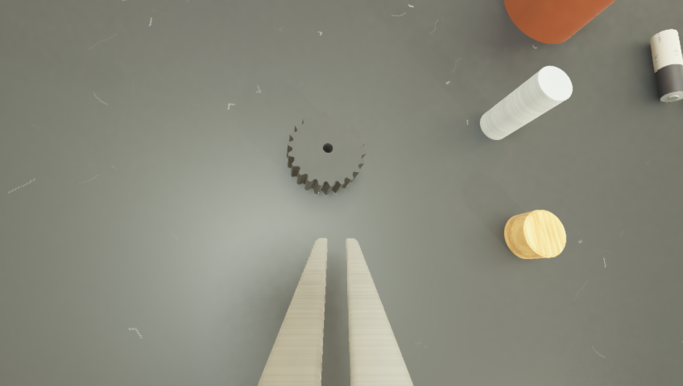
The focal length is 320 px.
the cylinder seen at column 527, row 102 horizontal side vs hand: Right
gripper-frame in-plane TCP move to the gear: Left: 0.9 cm, then up: 0.9 cm
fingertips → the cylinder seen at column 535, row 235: 14.5 cm
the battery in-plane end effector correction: Right: 29.2 cm, then up: 5.1 cm
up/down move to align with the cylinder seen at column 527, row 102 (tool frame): Up: 3.9 cm
